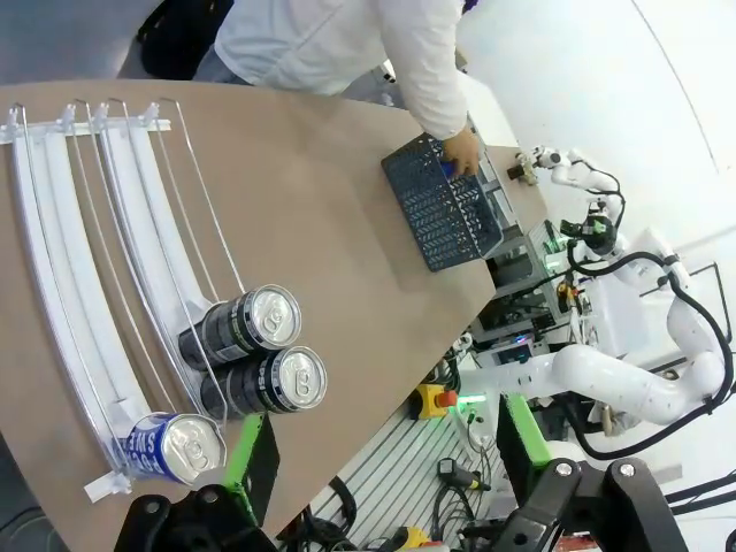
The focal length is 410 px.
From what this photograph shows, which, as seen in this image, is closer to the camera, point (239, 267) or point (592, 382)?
point (239, 267)

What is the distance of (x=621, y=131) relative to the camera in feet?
12.033

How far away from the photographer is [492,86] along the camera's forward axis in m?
4.338

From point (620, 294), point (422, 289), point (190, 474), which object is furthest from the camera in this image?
point (620, 294)

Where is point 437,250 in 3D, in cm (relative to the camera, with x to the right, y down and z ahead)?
(13.4, -10.5, 89.5)

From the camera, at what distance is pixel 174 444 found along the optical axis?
0.243 meters

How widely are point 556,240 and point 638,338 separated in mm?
1096

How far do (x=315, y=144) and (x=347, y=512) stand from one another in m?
0.678

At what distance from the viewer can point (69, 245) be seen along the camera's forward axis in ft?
1.092

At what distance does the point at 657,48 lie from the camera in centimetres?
317.0

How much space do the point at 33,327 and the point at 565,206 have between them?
445.2 cm

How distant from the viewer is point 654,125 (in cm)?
344.1

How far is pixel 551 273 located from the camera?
257.8 centimetres

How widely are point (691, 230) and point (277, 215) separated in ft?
14.889

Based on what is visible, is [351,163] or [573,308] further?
[573,308]

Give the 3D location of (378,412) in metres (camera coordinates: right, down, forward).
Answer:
(0.004, 0.181, 0.642)

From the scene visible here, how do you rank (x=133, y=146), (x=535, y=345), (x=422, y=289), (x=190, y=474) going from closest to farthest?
(x=190, y=474) < (x=133, y=146) < (x=422, y=289) < (x=535, y=345)

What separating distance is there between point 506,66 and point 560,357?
447.0cm

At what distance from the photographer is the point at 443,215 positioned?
861mm

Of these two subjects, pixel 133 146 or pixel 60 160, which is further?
pixel 133 146

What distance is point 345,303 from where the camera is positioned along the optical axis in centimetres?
65.8

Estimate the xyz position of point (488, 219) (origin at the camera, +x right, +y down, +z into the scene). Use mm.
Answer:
(283, -200, 1012)

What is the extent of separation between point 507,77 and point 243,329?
494.5 cm
